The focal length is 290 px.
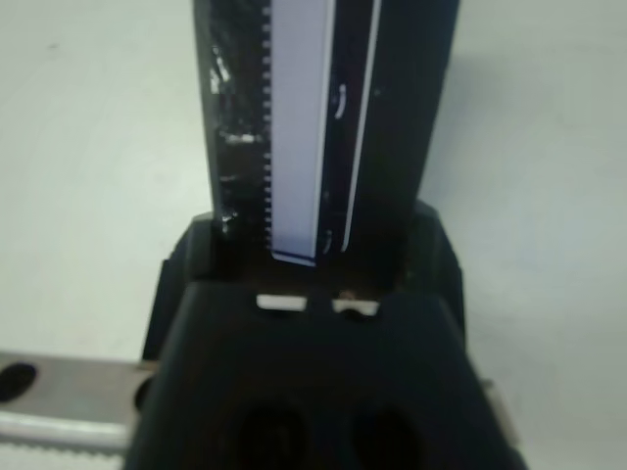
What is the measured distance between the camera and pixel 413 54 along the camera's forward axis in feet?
0.203

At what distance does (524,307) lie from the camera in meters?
0.108

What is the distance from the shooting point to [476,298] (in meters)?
0.111

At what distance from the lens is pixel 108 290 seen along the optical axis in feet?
0.466

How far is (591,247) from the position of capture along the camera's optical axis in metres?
0.105

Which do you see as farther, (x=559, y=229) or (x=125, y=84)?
(x=125, y=84)

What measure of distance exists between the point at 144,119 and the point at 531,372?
0.200m

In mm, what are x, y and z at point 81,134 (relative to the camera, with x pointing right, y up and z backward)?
(-112, 53, -150)

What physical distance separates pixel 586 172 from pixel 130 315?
20.2cm

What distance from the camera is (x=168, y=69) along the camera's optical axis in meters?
0.143

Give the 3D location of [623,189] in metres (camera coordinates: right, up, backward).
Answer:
(0.123, 0.018, -0.104)

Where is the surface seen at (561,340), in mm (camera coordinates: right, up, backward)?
(99, -39, -105)

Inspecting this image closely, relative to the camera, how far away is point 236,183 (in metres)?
0.077

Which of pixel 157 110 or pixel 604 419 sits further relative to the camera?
pixel 157 110

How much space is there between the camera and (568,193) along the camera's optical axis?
107mm

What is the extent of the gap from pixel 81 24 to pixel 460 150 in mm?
206

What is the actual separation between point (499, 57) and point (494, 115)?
2.4 cm

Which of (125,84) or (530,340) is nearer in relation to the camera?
(530,340)

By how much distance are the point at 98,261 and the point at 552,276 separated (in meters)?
0.198

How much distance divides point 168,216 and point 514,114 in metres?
0.154

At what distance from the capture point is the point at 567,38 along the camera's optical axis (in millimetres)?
110
